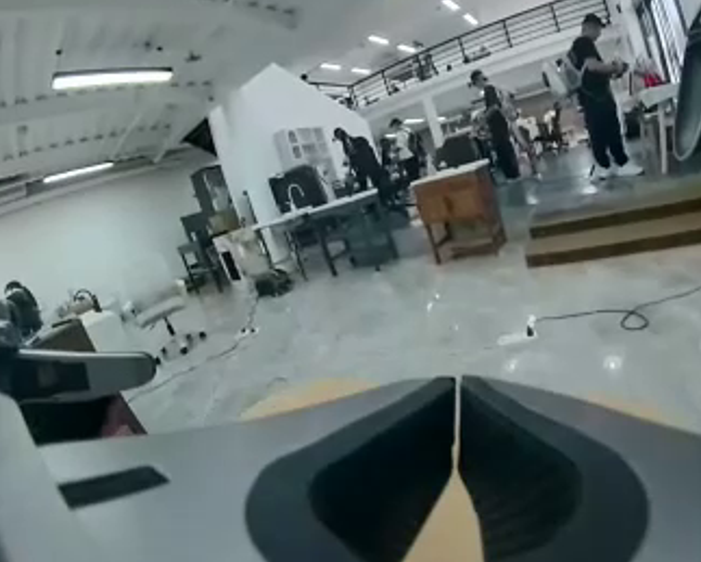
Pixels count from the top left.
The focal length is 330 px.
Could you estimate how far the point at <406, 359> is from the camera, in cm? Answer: 171.3 cm
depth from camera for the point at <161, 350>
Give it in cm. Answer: 330.8 cm
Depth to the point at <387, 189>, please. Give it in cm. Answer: 387.6 cm
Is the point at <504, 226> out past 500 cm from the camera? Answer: No
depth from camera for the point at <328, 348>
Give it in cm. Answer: 219.6 cm
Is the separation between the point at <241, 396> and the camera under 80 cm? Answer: No
